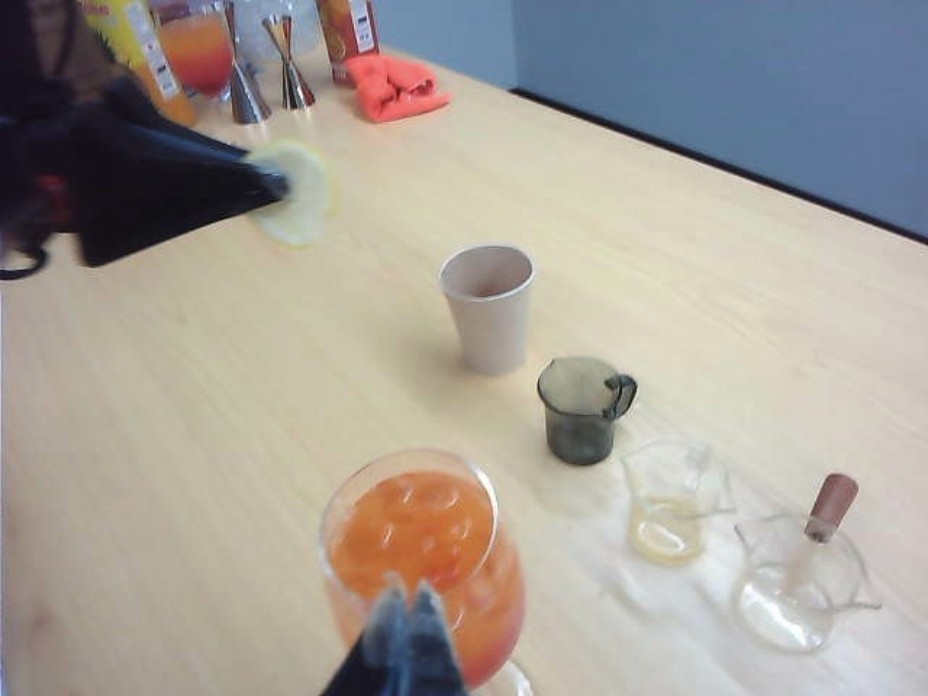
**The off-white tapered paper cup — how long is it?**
107 mm

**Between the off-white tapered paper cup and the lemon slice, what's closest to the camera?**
the lemon slice

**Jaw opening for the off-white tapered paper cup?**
62 mm

